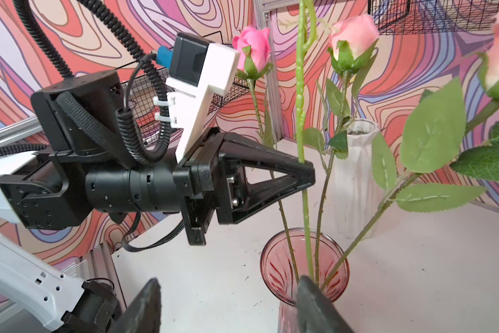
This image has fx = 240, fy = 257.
Straight-line range from the fingertips to the knobbly green flower stem at pixel (495, 104): 199 mm.
